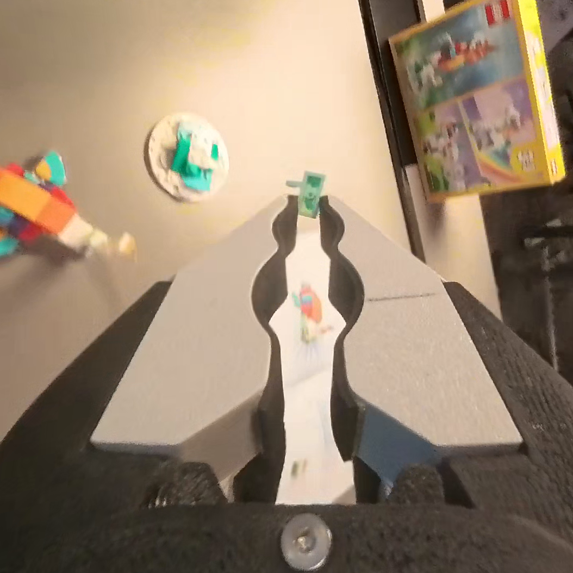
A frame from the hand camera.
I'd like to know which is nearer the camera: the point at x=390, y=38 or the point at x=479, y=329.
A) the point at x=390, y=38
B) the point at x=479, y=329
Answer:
B
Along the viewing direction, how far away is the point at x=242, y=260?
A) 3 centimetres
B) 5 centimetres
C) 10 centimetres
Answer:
C
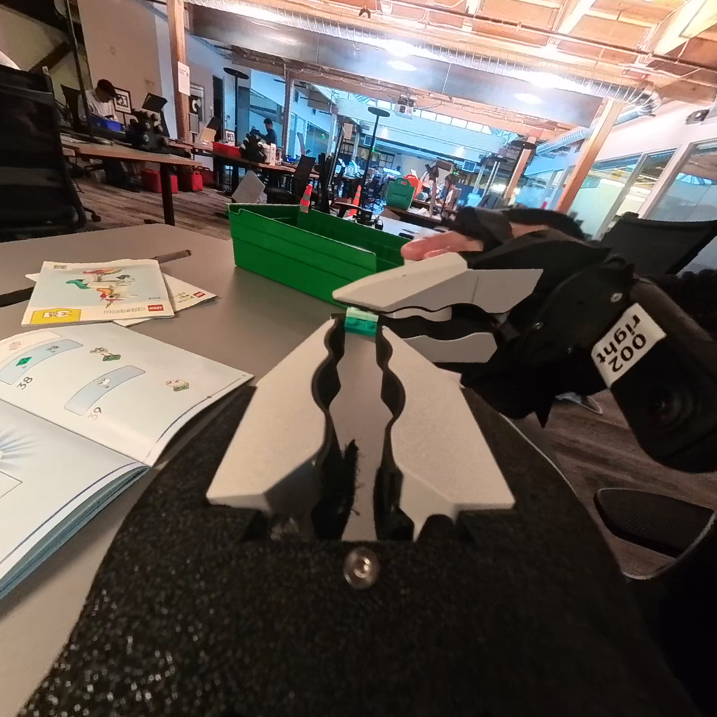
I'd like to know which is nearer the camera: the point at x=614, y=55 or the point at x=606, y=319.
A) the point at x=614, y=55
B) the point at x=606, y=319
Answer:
B
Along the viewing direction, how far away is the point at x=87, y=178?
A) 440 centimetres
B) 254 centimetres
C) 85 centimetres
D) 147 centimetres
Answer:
A
